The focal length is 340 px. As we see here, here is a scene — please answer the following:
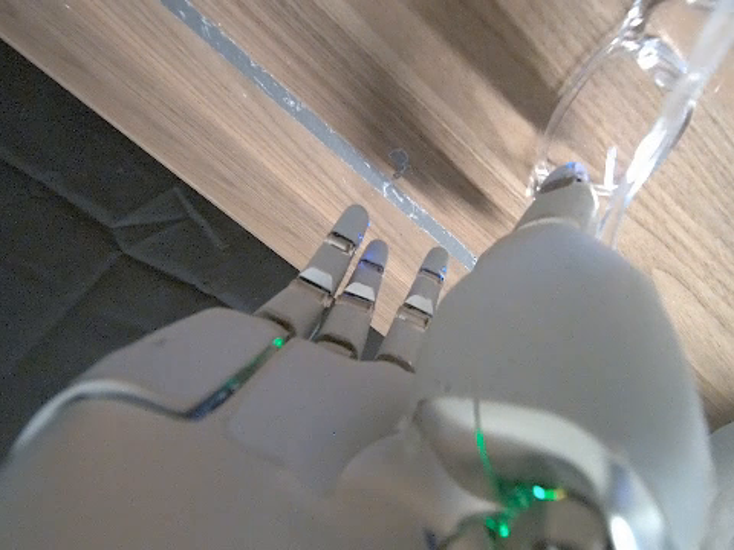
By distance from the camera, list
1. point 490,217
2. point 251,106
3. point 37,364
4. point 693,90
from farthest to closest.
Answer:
1. point 37,364
2. point 251,106
3. point 490,217
4. point 693,90

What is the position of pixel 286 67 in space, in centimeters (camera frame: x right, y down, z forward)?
(-4.5, -11.3, 21.4)

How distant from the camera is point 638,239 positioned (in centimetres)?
15.5

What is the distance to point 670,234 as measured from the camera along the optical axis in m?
0.144

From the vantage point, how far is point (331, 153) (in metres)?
0.249

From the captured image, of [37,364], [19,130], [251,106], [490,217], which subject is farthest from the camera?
[19,130]

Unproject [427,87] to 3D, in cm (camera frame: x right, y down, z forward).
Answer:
(3.1, -8.5, 16.7)

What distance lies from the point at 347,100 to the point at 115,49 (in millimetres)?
226

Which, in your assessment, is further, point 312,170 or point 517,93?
point 312,170

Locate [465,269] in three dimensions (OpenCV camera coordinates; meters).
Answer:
(0.078, -0.004, 0.258)

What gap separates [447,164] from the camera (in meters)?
0.194

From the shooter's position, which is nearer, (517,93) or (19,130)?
(517,93)

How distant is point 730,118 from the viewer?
0.340 feet

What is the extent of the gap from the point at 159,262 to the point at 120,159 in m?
0.123

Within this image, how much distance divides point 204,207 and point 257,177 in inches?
6.25

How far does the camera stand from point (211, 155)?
35.6 cm

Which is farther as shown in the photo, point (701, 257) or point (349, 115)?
point (349, 115)

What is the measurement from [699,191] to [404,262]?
0.205m

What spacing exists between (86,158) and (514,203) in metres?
0.483

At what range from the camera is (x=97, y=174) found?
1.452 feet

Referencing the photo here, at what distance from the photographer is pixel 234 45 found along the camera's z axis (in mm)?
227

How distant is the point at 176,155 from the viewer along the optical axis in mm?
403

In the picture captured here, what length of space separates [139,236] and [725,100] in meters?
0.508
